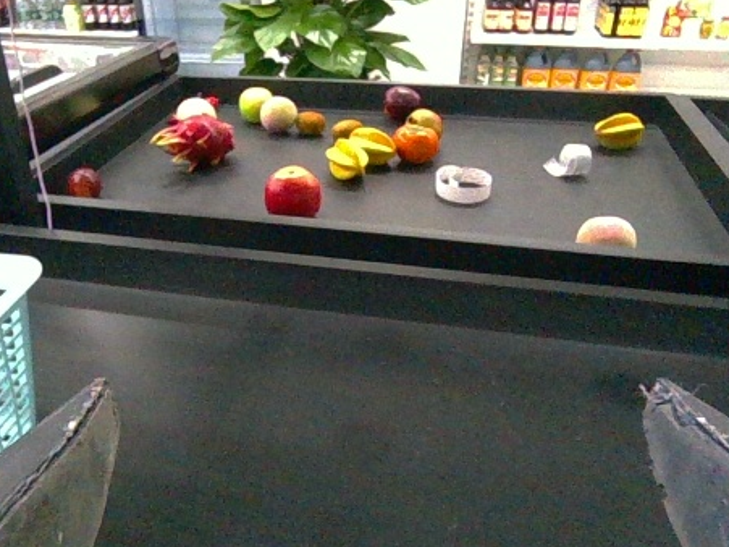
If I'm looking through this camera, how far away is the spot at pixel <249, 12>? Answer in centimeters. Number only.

214.3

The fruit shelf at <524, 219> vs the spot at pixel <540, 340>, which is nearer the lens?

spot at pixel <540, 340>

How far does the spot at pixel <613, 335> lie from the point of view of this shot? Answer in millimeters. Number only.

788

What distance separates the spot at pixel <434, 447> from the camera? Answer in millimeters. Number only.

652

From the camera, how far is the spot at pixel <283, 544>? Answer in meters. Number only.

0.555

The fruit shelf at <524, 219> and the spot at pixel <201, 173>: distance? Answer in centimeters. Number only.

58.0

